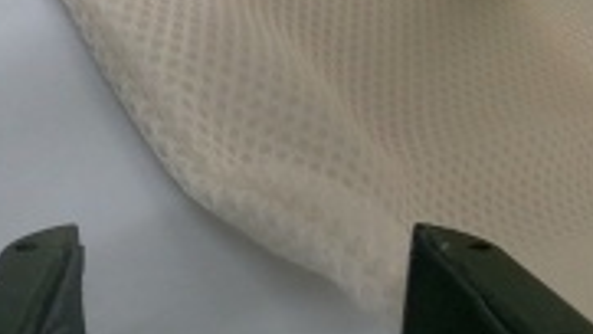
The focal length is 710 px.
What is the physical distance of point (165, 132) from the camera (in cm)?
16.4

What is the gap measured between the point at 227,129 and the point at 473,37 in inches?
3.10

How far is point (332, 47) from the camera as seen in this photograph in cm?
18.5

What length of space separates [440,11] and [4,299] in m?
0.155

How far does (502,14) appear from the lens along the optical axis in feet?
0.688

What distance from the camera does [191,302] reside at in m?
0.152

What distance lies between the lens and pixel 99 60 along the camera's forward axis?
0.172m

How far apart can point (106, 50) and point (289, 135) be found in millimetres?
50

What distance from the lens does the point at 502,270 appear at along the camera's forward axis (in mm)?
89

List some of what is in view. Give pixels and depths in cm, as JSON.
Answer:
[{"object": "cloth", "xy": [466, 90], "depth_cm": 19.4}]

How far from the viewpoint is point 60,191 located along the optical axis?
15.1 centimetres

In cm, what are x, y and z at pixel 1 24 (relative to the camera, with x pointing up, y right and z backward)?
(3.5, -7.1, -16.6)

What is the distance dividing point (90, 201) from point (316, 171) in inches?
2.00

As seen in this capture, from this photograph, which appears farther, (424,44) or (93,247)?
(424,44)

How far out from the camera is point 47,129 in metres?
0.157

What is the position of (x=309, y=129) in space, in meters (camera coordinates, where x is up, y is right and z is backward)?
(0.008, 0.002, -0.167)
